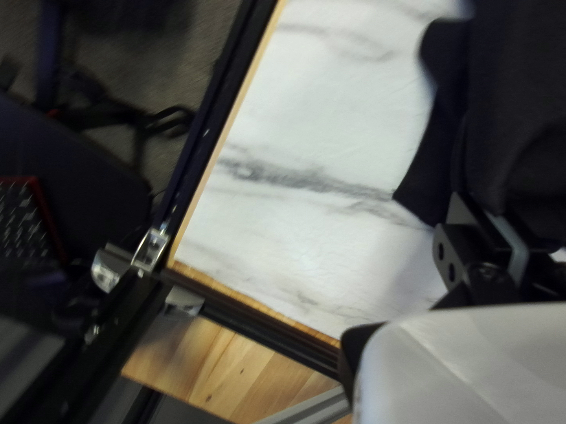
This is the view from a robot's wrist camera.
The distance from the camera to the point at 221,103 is 12.6 inches.
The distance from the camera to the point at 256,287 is 15.2 inches.
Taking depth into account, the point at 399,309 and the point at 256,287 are 5.2 inches apart.
